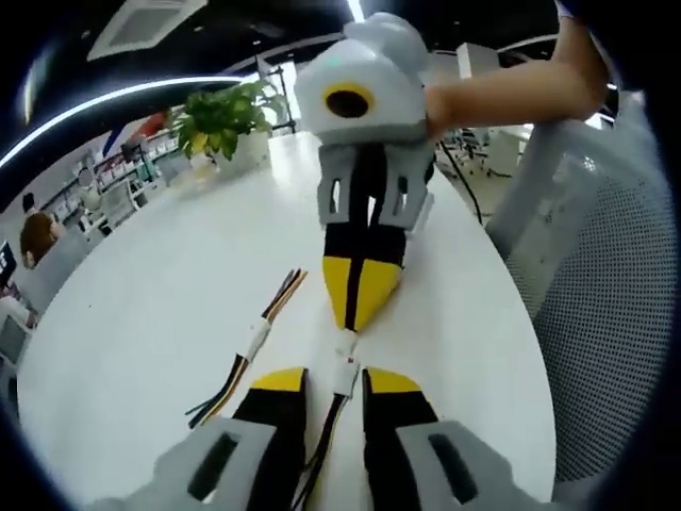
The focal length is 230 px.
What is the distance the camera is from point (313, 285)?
190mm

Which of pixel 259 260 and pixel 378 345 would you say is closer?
pixel 378 345

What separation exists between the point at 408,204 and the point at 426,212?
1.3 cm

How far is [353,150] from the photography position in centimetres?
14.4

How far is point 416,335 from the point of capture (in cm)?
13.9

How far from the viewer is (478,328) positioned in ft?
0.433

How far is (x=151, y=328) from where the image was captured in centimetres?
16.6

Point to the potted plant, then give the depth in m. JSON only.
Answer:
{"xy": [219, 119], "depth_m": 0.460}

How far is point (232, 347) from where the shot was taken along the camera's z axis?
147mm

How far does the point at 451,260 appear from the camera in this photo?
0.627 ft

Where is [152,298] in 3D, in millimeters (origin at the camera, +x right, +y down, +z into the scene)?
(-226, 41, 203)

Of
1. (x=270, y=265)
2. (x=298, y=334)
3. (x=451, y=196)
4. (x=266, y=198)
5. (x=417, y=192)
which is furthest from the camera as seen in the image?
(x=266, y=198)

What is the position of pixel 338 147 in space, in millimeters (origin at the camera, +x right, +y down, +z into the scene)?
(1, -86, 148)

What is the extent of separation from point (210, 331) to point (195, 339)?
0.64 inches

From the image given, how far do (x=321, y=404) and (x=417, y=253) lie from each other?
0.156m

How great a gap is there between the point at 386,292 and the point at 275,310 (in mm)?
89

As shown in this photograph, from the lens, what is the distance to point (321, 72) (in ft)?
0.278

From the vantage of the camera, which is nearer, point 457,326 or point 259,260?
point 457,326
